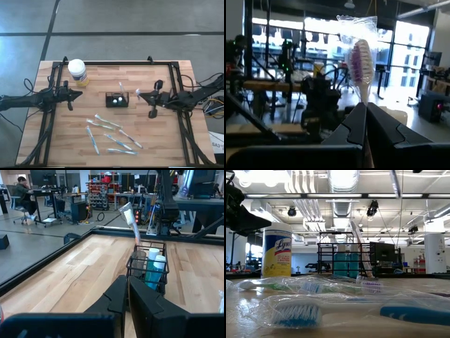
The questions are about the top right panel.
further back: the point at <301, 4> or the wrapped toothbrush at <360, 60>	The point at <301, 4>.
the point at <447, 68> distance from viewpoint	3.49 metres.
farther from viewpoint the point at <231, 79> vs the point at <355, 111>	The point at <231, 79>.
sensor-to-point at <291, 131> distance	0.73 metres.
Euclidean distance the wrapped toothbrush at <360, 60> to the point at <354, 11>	4.56 metres.
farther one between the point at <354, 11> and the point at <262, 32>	The point at <354, 11>.
